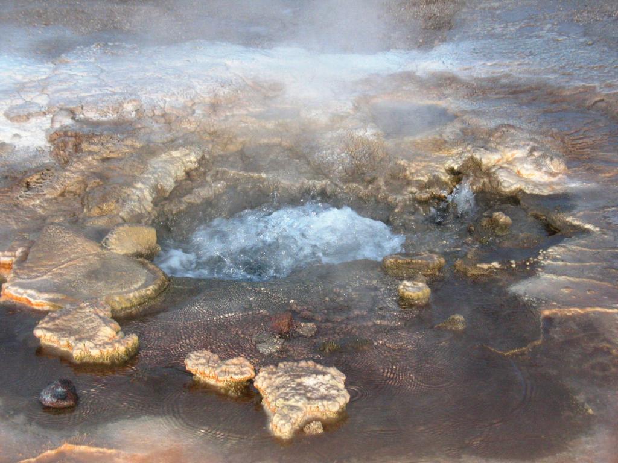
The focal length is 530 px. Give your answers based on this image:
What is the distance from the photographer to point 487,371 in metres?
2.40

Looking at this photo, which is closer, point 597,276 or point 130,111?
point 597,276

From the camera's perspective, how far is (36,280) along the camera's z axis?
9.39ft

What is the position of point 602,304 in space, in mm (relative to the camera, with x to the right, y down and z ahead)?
(1509, 375, 2732)

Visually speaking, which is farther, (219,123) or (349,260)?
(219,123)

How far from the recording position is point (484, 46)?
20.6 feet

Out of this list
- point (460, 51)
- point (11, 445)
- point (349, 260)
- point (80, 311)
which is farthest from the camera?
point (460, 51)

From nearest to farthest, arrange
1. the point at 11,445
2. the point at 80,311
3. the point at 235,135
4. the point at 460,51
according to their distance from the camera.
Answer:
1. the point at 11,445
2. the point at 80,311
3. the point at 235,135
4. the point at 460,51

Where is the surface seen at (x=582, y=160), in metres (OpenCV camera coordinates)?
(2.12, -0.55, 4.10)

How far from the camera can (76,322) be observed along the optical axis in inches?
102

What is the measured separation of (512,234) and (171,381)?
2.31 metres

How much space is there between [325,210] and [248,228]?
609 millimetres

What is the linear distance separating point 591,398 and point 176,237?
274 centimetres

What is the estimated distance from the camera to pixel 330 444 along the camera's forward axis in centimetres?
204

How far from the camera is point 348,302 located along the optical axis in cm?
296

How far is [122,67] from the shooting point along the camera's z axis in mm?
5320

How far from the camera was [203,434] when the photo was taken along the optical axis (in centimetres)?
208

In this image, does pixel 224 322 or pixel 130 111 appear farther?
pixel 130 111

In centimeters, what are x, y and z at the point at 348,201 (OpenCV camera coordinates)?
(31, -24, 414)

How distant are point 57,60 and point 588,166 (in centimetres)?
505

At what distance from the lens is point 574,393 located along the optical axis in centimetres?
227

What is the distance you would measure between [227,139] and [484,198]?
2.13m

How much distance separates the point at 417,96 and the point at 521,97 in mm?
971
